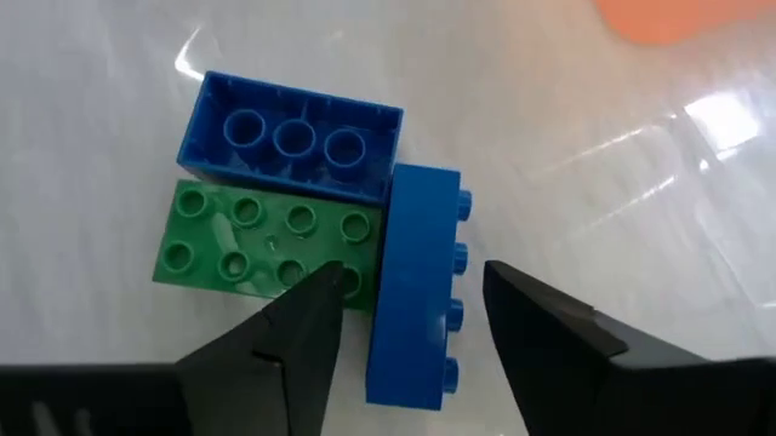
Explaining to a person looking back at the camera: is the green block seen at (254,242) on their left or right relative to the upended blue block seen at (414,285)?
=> right
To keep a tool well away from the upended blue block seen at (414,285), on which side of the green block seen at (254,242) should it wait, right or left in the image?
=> left
